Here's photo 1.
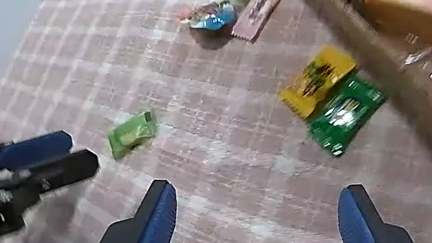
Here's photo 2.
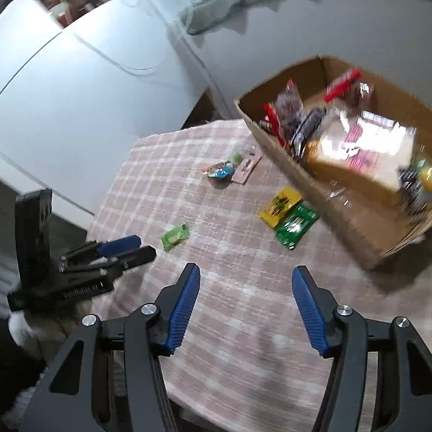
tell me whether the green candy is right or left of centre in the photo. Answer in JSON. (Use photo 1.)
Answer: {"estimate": "right"}
